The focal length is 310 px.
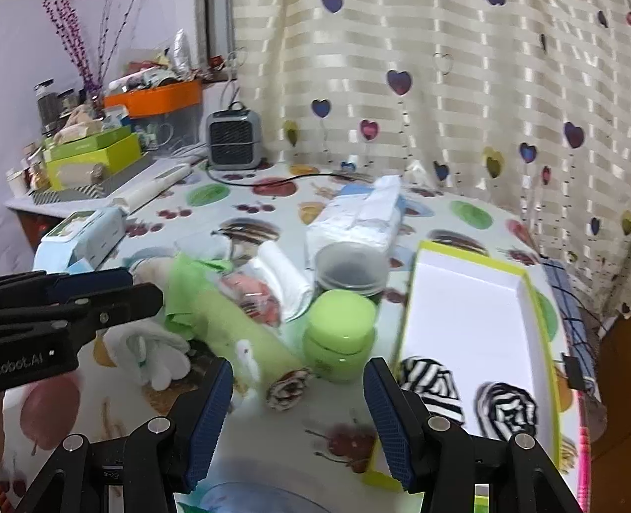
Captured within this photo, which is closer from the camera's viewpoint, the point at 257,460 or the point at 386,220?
the point at 257,460

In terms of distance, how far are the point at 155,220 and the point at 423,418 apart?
49.6 centimetres

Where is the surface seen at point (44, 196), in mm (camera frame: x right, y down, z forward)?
(-729, -190, 576)

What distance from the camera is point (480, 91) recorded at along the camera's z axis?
544 millimetres

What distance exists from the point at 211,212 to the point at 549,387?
50.7 centimetres

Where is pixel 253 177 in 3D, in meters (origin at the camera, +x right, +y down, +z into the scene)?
(-0.126, -0.165, 0.609)

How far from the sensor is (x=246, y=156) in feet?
2.035

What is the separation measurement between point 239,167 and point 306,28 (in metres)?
0.379

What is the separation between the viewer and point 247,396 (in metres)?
0.223

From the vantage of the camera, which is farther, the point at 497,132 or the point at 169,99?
the point at 169,99

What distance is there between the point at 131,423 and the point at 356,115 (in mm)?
716

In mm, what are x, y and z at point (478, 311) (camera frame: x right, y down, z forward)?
(187, 57, 308)

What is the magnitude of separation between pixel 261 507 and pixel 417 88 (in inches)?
30.66

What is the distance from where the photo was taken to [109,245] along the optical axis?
1.230 feet

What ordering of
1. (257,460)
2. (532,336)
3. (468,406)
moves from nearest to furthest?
(257,460), (468,406), (532,336)

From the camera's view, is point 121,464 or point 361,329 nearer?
point 121,464

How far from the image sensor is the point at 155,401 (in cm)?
20.8

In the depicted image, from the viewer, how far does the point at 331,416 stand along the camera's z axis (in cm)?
21.2

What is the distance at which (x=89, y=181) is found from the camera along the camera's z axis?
537 mm

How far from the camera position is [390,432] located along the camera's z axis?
8.0cm

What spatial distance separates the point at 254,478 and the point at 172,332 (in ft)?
0.480

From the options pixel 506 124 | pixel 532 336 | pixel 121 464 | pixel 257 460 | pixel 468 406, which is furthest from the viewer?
pixel 506 124

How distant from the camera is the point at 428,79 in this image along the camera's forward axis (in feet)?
1.888
